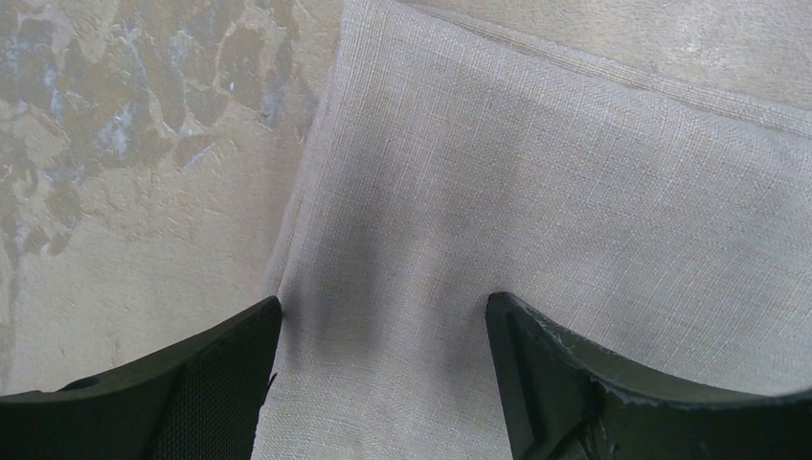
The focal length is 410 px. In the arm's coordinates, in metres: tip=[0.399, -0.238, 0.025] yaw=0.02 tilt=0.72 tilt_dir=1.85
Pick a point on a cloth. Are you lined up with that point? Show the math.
Cloth: at (526, 170)
Going straight down, the gripper lands at: (396, 297)
Offset right in the picture ~ 0.046 m
Offset up in the picture ~ 0.047 m
Picture right, in the arm's axes = (cos(yaw), sin(yaw)) = (cos(0.02), sin(0.02)) = (1.000, 0.020)
Picture up, in the arm's axes = (-sin(yaw), cos(yaw)) = (-0.020, 1.000)
Move = offset right * picture right + offset up * picture up = 0.046 * (1.000, 0.020) + 0.047 * (-0.020, 1.000) = (0.045, 0.048) m
New position = tip + move = (0.399, -0.238) + (0.045, 0.048) = (0.444, -0.190) m
Distance to move = sqrt(0.045**2 + 0.048**2) = 0.066 m
Lined up (within 0.02 m)? 0.066 >= 0.02, so no
